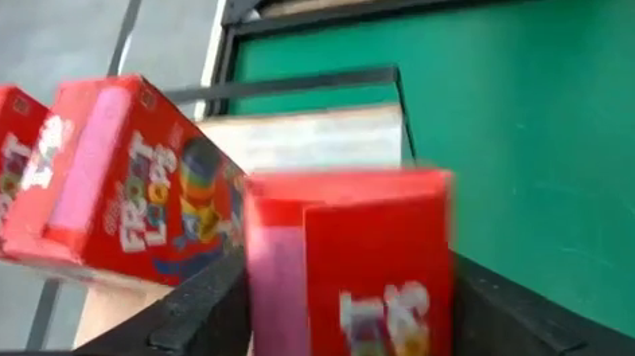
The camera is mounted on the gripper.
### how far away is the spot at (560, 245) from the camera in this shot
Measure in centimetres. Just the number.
34

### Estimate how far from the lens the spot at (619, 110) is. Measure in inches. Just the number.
15

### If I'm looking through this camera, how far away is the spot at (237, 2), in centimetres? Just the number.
53

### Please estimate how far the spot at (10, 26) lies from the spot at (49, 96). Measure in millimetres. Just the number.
702

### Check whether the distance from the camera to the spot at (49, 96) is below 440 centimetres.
yes

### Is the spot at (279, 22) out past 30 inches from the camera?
no

